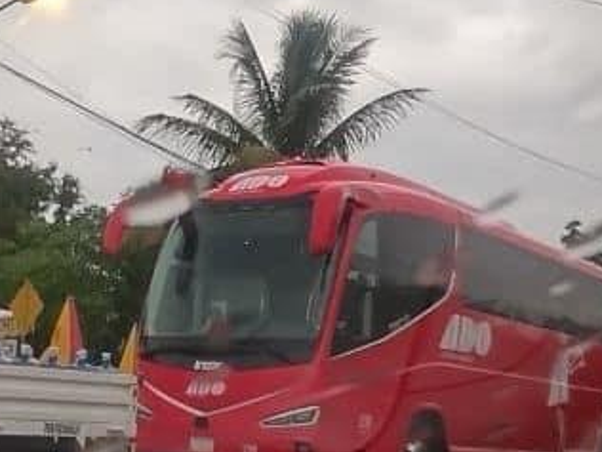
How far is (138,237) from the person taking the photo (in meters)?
13.5

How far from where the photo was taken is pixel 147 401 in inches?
497

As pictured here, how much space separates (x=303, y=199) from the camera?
12.6 metres

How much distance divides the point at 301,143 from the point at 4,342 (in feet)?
47.6

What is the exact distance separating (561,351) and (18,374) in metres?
9.01

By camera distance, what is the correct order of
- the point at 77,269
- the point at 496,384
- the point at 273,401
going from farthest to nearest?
the point at 77,269, the point at 496,384, the point at 273,401

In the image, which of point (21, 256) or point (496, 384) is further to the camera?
point (21, 256)

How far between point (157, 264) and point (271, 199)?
1.39m

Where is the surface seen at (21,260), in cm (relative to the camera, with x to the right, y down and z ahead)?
(-384, 47, 1957)

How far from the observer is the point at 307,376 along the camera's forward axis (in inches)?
475

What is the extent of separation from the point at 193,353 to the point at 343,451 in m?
1.54

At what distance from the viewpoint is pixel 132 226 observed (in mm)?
13261

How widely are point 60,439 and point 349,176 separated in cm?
465

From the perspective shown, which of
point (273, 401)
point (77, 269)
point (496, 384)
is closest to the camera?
point (273, 401)

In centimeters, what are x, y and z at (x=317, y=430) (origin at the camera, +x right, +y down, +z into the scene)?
(13, 170, 1210)

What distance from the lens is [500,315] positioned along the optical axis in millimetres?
14761

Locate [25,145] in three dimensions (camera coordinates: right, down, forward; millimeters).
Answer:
(-4129, -1202, 21358)

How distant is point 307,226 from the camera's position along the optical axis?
12478 millimetres

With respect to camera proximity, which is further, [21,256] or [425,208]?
[21,256]

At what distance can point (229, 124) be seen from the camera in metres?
23.6

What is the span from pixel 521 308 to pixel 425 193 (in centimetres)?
218

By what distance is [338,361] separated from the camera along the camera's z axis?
40.2ft
